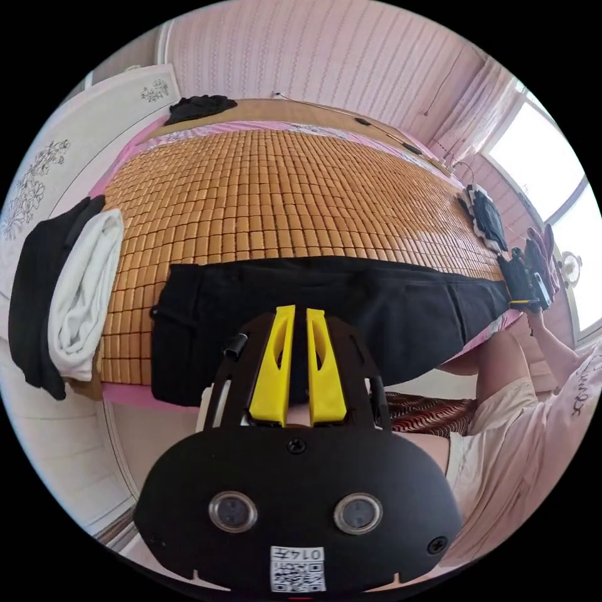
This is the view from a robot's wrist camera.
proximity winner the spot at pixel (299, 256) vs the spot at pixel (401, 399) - the spot at pixel (299, 256)
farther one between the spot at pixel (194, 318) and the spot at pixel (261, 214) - the spot at pixel (261, 214)
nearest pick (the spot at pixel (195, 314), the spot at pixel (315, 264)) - the spot at pixel (195, 314)
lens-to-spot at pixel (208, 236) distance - 0.283m
